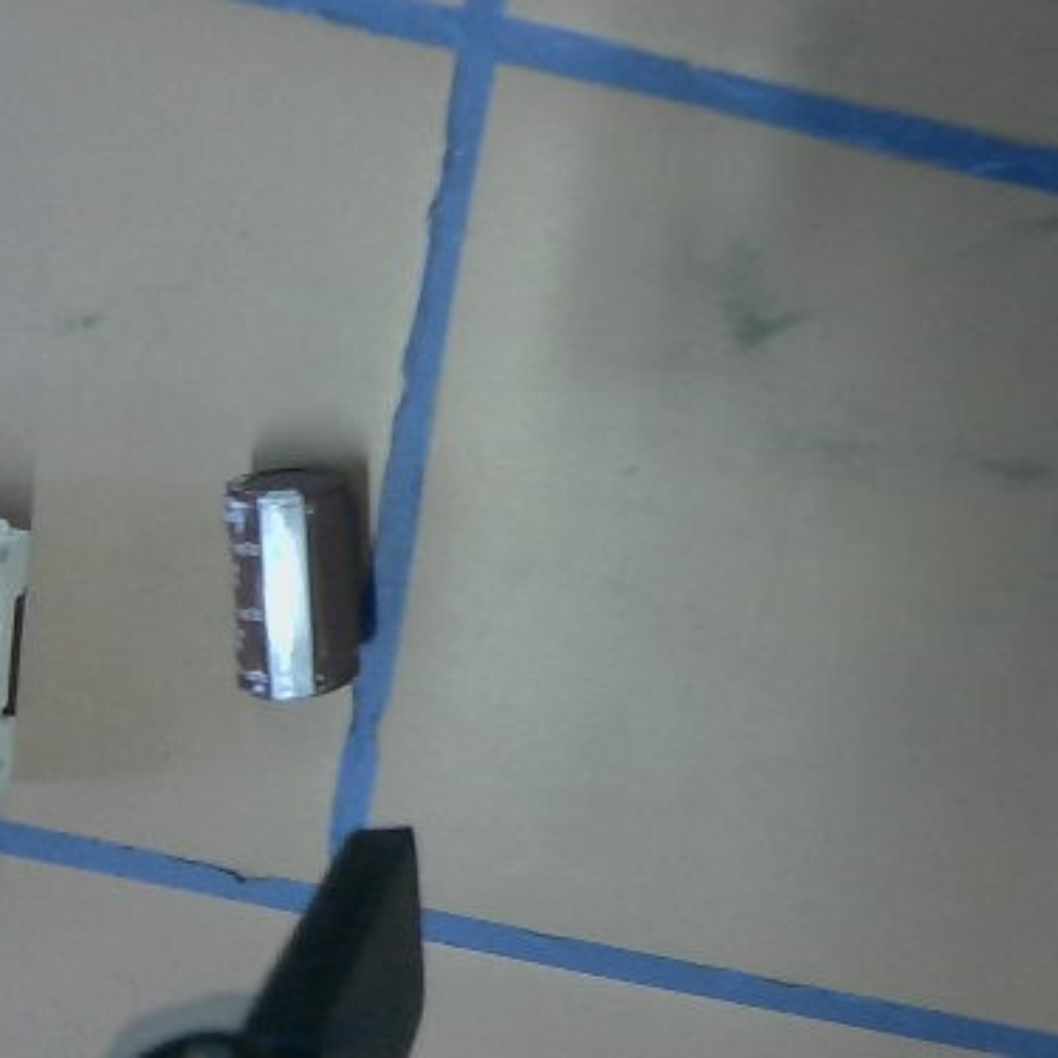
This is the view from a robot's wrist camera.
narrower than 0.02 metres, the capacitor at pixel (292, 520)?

no

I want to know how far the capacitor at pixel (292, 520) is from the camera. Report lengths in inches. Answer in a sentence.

The estimated depth of the capacitor at pixel (292, 520) from the camera is 12.7 inches.

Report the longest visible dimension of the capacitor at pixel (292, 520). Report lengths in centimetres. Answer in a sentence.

The actual length of the capacitor at pixel (292, 520) is close to 5.8 centimetres.

